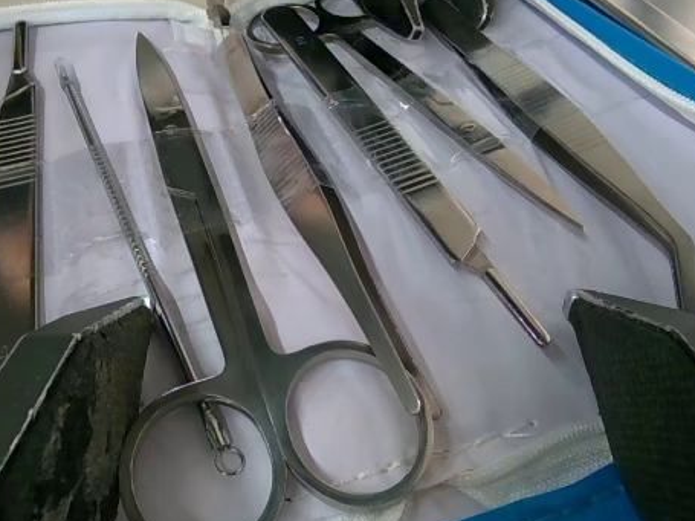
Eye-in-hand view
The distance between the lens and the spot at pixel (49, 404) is 6.2 centimetres.
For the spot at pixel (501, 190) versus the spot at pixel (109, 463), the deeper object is the spot at pixel (501, 190).
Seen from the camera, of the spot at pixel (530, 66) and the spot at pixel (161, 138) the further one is the spot at pixel (530, 66).
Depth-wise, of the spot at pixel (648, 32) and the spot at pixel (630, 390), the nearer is the spot at pixel (630, 390).
